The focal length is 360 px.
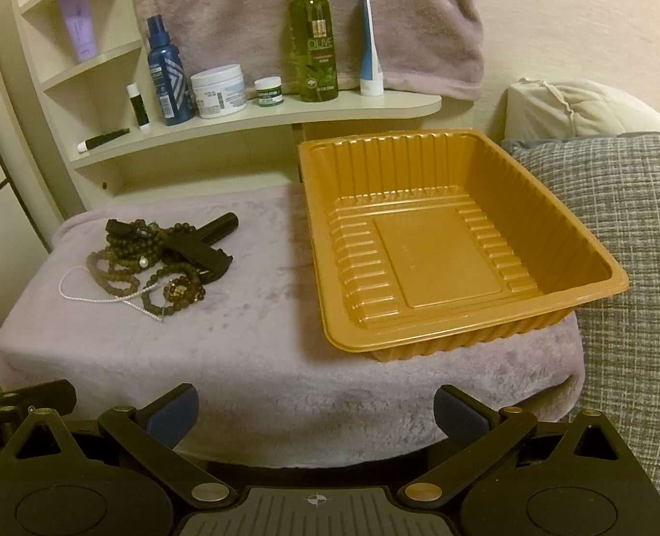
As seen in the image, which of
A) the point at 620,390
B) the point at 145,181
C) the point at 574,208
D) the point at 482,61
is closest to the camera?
the point at 620,390

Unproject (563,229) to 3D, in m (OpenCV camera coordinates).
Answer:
(0.181, -0.034, 0.240)

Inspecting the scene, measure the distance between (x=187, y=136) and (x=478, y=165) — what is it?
332mm

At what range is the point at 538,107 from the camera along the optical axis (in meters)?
0.375

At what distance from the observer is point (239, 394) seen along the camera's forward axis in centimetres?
25.2

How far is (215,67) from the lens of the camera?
402 mm

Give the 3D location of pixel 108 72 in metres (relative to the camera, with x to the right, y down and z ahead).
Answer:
(-0.316, -0.296, 0.402)

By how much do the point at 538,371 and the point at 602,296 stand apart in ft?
0.244

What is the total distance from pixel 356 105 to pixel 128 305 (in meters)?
0.314

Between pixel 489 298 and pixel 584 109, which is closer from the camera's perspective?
pixel 489 298

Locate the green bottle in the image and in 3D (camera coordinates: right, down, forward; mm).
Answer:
(313, 38), at (-17, -255, 343)

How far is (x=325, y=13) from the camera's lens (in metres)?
0.331

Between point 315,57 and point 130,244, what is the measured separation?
28.9cm

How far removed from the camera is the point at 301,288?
0.300 meters

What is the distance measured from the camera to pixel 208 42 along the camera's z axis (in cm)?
37.5

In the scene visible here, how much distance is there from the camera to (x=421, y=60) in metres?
0.386

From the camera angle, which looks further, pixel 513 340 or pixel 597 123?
pixel 597 123

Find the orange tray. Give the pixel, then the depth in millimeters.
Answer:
[453, 256], 316 millimeters

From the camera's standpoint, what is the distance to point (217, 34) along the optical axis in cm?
36.9
